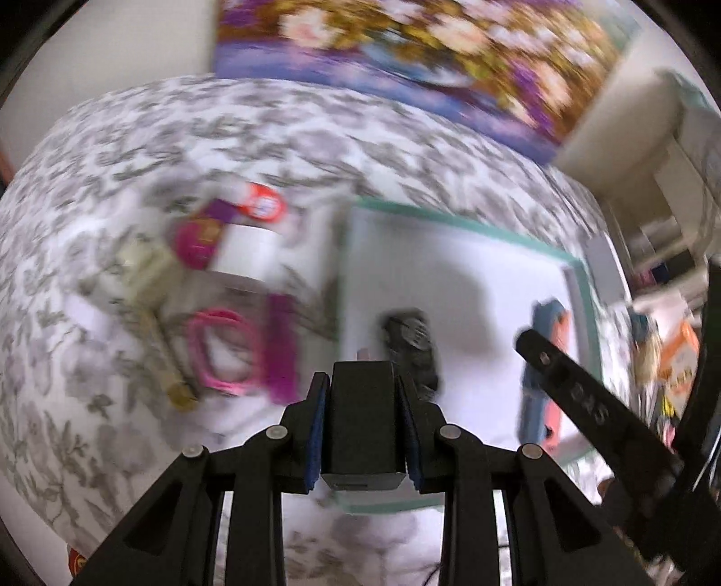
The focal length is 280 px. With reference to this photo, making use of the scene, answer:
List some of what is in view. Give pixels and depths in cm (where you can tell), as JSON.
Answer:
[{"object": "pink band", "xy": [223, 352]}, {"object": "black block", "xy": [363, 428], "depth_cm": 9.4}, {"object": "white box", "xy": [246, 257], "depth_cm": 18.1}, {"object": "black toy car", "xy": [412, 343], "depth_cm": 18.2}, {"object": "pink round toy", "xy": [198, 239], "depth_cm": 17.0}]

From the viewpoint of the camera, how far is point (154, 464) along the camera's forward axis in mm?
142

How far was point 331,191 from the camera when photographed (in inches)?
9.63

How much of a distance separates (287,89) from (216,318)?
33.9 centimetres

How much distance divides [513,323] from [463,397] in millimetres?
94

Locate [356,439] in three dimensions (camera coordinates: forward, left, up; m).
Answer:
(0.091, 0.001, -0.046)

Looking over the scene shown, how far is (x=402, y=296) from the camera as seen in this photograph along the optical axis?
22.2 cm

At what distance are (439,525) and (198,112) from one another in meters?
0.532

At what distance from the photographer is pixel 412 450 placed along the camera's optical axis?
0.078 meters

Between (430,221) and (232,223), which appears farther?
(430,221)

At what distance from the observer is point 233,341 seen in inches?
7.37

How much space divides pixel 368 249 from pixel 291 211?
0.253ft

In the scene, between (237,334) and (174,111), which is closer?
(237,334)

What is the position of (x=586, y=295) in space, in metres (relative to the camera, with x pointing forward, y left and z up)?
(0.254, -0.278, 0.017)

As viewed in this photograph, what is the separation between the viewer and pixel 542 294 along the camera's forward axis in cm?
26.2

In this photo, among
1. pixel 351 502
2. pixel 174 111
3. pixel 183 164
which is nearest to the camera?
pixel 351 502

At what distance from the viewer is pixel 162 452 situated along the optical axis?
0.147m

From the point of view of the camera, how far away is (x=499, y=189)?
303mm
